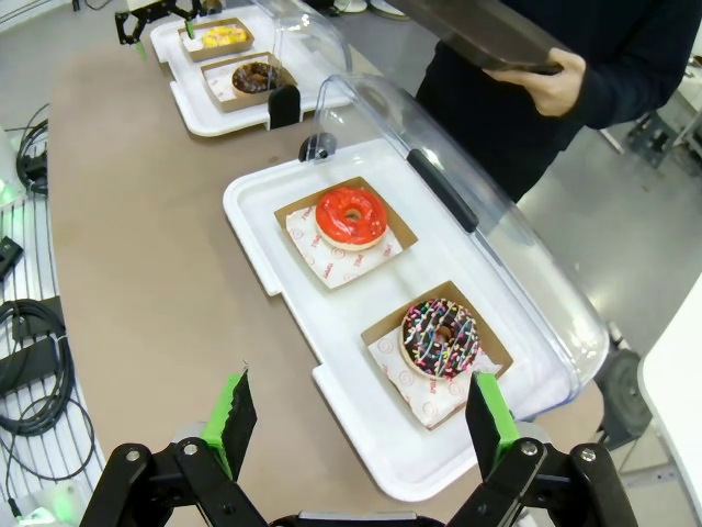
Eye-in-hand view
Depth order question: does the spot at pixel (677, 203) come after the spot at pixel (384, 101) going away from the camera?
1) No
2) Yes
2) Yes
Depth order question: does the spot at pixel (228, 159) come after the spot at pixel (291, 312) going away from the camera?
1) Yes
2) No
1) Yes
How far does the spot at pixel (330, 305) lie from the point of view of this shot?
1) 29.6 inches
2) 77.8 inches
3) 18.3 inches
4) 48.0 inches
3) 18.3 inches
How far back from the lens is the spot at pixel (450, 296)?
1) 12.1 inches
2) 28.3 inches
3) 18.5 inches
3) 18.5 inches
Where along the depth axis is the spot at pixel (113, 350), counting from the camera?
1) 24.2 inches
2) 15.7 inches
2) 15.7 inches
